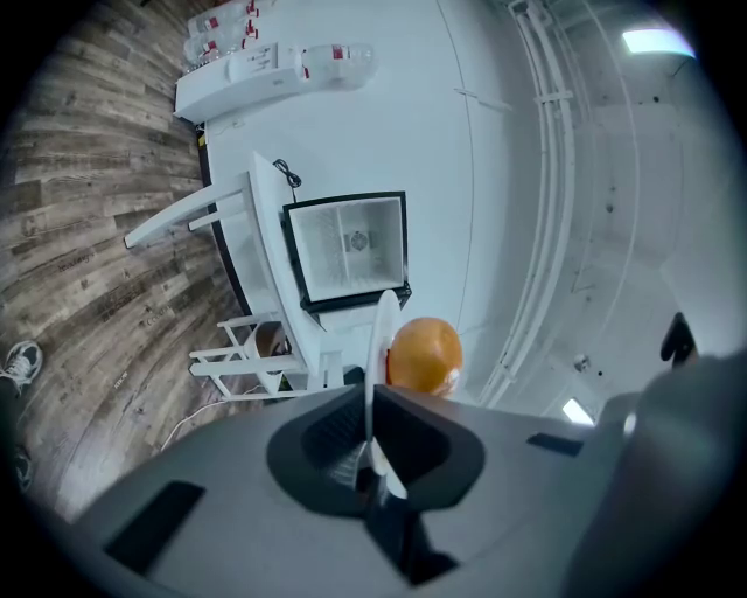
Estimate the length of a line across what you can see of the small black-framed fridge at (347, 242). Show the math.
Real size ≈ 44.4 cm
Endpoints: (343, 195), (353, 306)
Size in pixels = √((353 − 343)² + (306 − 195)²) = 111 px
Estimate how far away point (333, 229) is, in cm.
82.1
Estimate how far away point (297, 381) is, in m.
1.96
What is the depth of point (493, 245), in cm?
156.0
